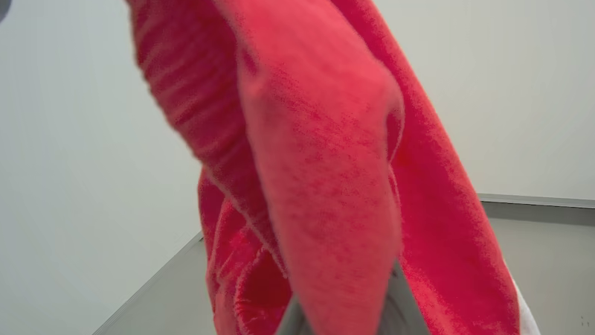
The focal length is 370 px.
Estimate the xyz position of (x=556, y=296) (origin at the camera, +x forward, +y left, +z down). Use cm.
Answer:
(58.3, -45.9, 22.9)

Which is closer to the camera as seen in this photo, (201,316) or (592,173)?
(592,173)

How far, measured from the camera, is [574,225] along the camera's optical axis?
2.335ft

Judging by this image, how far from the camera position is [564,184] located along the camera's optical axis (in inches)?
26.58

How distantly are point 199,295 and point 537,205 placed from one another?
2.656 ft

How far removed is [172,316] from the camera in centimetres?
80.4

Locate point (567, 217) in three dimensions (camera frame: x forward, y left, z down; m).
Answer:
(0.737, -0.597, 0.110)

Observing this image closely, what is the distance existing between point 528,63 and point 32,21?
32.03 inches

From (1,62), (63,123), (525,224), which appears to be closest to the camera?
(1,62)

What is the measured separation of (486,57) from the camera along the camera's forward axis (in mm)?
642

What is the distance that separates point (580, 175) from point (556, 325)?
11.82 inches

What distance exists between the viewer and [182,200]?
86.9 cm

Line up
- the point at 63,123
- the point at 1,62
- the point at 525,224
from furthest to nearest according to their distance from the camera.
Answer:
the point at 525,224
the point at 63,123
the point at 1,62

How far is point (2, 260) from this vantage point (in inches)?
22.80

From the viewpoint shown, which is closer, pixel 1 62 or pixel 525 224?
pixel 1 62

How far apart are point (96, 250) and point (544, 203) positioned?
2.931 ft

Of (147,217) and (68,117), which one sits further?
(147,217)

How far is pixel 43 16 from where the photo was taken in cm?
61.8

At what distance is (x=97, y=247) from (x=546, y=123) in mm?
868

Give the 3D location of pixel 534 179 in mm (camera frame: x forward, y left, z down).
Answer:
(701, -488, 23)

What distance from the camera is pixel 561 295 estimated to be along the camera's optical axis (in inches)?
22.97

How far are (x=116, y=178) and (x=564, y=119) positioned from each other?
2.781ft

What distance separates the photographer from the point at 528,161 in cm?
69.0
